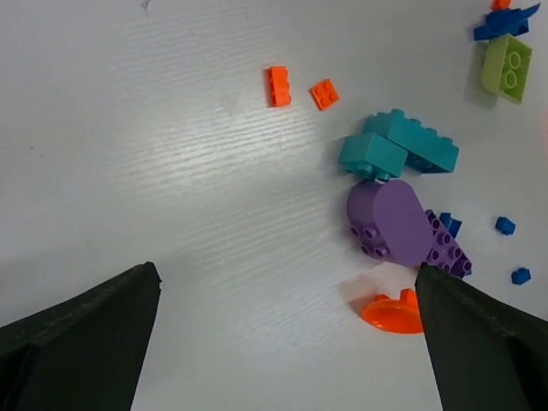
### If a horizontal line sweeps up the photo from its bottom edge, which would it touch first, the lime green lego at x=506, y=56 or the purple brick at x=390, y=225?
the purple brick

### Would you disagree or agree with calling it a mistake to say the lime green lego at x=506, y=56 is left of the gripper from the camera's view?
agree

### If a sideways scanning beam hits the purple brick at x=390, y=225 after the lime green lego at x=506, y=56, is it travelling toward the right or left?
left

